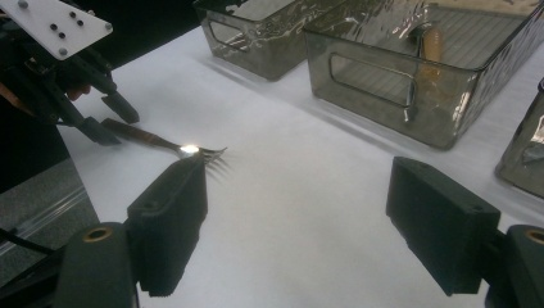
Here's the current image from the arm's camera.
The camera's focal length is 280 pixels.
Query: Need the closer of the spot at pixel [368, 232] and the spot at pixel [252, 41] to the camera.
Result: The spot at pixel [368, 232].
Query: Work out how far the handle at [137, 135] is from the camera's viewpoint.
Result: Approx. 0.322 m.
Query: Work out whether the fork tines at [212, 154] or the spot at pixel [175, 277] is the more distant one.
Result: The fork tines at [212, 154].
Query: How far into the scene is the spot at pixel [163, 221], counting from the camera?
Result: Approx. 0.065 m.
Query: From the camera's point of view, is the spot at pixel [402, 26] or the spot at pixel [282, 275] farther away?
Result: The spot at pixel [402, 26].
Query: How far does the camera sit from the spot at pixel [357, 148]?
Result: Approx. 0.250 m.
